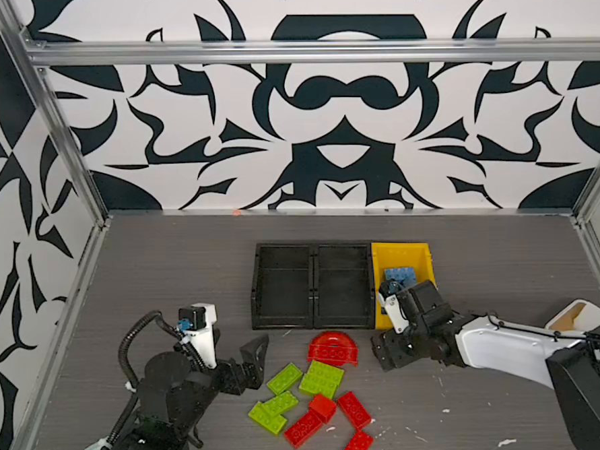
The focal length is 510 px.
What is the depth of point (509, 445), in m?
0.883
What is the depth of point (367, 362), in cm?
99.0
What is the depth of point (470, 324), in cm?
70.9
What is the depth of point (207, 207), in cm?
126.5
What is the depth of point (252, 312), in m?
0.996
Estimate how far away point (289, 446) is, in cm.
87.7
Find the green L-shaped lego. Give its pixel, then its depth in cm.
(271, 413), 89.1 cm
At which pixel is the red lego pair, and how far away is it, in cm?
(321, 409), 90.4 cm
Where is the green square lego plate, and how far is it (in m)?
(320, 379), 0.948 m
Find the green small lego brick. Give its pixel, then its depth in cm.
(291, 374), 96.9 cm
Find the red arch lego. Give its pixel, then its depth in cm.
(332, 349), 98.3 cm
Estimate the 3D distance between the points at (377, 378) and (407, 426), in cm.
10.4
